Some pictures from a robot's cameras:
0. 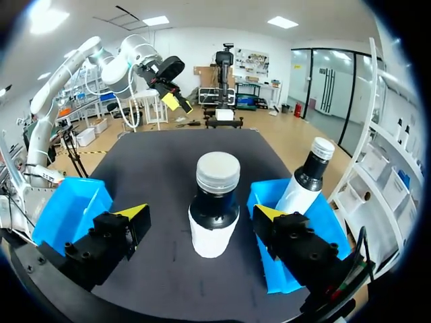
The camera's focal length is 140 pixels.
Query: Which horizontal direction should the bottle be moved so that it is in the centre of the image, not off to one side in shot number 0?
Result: left
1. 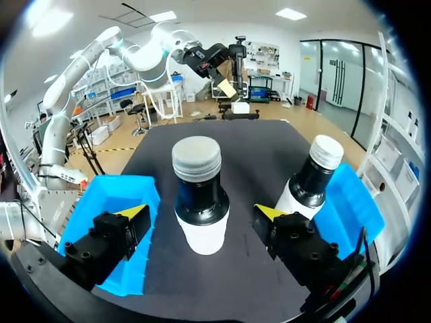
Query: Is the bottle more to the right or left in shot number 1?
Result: right
